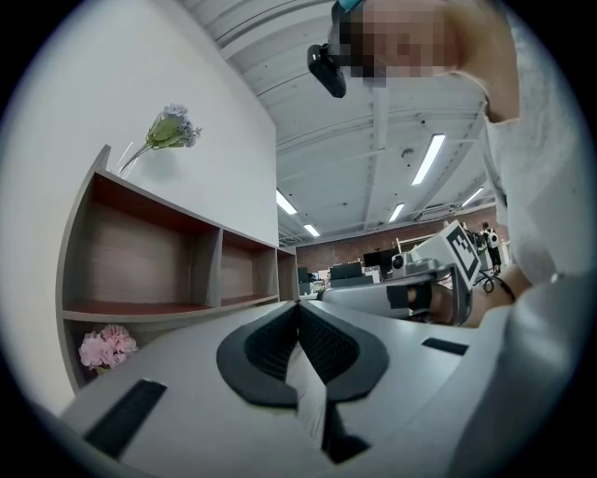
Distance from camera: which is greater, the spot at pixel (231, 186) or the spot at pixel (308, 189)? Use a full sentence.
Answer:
From the camera's viewpoint, the farther of the spot at pixel (231, 186) and the spot at pixel (308, 189) is the spot at pixel (308, 189).
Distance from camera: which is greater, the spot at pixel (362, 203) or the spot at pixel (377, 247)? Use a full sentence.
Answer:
From the camera's viewpoint, the farther of the spot at pixel (362, 203) and the spot at pixel (377, 247) is the spot at pixel (377, 247).
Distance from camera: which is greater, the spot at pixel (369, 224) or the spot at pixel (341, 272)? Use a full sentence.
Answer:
From the camera's viewpoint, the farther of the spot at pixel (369, 224) and the spot at pixel (341, 272) is the spot at pixel (369, 224).
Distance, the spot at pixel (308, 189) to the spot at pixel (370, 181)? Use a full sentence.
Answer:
The 3D distance between the spot at pixel (308, 189) and the spot at pixel (370, 181) comes to 1.32 meters.
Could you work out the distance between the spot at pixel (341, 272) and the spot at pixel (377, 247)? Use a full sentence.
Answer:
A straight line from the spot at pixel (341, 272) to the spot at pixel (377, 247) would be 2.81 meters long.
